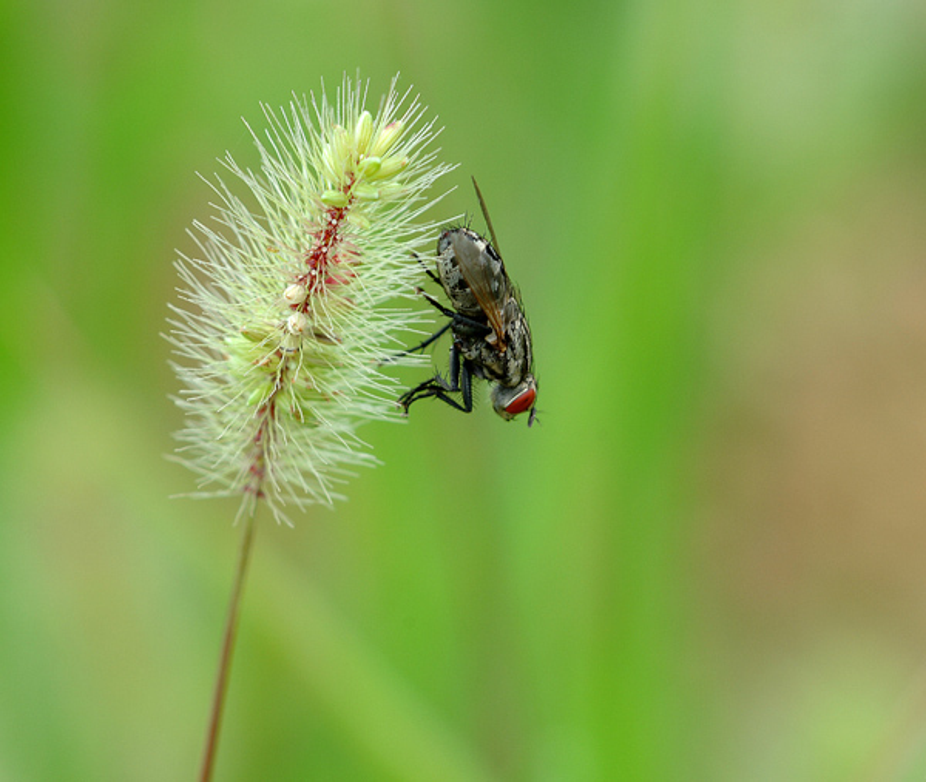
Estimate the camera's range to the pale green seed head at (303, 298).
2.4 inches
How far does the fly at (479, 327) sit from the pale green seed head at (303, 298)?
0.6 inches
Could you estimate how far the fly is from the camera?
3.0 inches
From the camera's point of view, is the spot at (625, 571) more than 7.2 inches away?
no
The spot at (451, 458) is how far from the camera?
3.2 inches
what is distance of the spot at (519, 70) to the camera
3.3 inches
